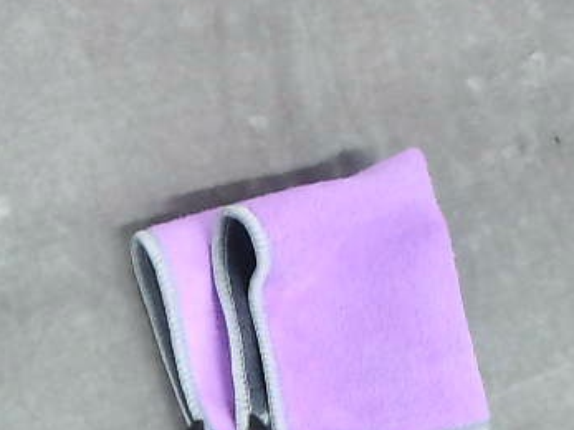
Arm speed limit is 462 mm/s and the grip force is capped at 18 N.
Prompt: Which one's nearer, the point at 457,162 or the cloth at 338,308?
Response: The cloth at 338,308.

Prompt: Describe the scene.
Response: A folded purple cloth with pale grey stitched edges lies on a mottled grey surface. Its folds show a dark inside, and small dark tips are visible at the bottom edge of the photo.

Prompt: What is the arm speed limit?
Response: The arm speed limit is 462 mm/s.

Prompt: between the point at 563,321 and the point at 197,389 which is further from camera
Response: The point at 563,321.

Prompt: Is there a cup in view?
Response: No, there is no cup in view.

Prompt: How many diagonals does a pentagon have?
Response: A pentagon has five diagonals.

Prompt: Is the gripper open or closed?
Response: Can't tell; only dark tips show.

